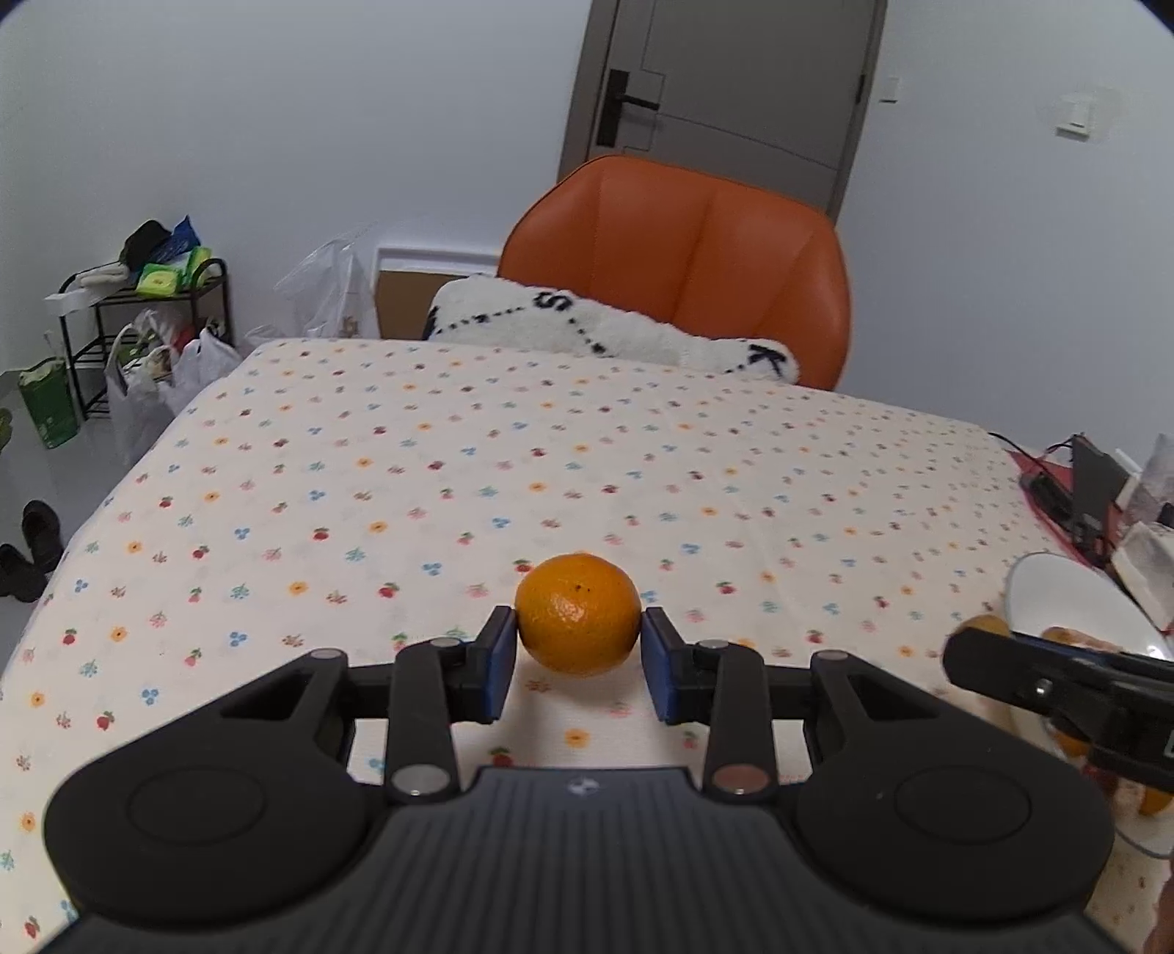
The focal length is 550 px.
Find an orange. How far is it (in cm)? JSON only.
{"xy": [578, 613], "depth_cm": 14.6}
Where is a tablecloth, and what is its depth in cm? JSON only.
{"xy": [514, 470], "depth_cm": 27.7}
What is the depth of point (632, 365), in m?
0.415
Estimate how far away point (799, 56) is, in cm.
114.1
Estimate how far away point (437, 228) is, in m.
1.407
